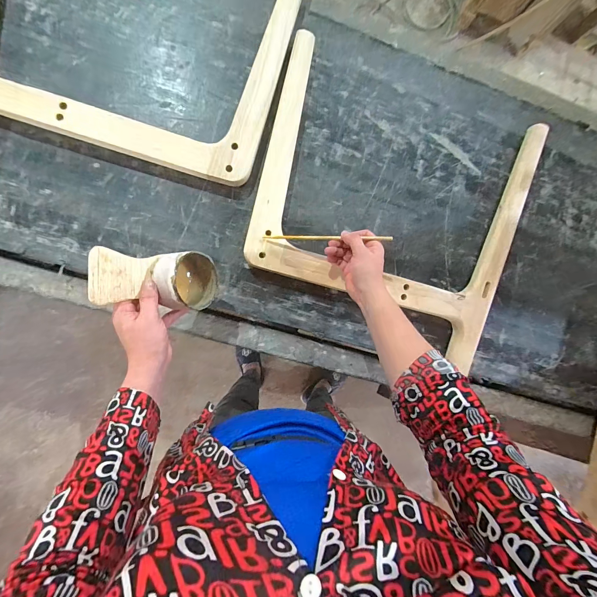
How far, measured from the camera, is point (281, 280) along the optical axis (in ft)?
1.861

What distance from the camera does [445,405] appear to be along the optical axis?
349 mm

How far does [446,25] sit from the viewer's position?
1310mm

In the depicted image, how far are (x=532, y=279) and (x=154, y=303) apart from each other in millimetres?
703

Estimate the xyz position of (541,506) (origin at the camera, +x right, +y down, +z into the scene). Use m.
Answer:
(0.185, 0.158, 0.236)

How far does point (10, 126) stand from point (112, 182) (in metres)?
0.175

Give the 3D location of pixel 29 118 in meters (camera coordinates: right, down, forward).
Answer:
(-0.422, -0.282, 0.486)

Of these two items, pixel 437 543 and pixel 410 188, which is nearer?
pixel 437 543

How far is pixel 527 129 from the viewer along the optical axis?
24.13 inches

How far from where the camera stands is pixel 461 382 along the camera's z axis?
36.0 cm

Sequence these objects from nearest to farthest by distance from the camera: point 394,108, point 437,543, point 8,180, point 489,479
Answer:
1. point 437,543
2. point 489,479
3. point 8,180
4. point 394,108

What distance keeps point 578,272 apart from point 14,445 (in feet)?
5.958

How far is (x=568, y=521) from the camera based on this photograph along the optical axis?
0.730 feet

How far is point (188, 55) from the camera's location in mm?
545

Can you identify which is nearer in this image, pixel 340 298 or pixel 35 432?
pixel 340 298

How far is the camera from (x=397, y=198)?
0.598m

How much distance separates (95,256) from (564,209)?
0.859 meters

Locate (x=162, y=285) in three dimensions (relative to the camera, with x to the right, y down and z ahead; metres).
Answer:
(-0.183, -0.018, 0.416)

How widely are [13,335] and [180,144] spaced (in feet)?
3.887

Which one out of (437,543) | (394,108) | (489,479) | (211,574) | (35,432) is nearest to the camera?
(211,574)

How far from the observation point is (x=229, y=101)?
1.825 ft

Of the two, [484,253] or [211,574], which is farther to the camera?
[484,253]

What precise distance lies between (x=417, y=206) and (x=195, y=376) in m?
1.022
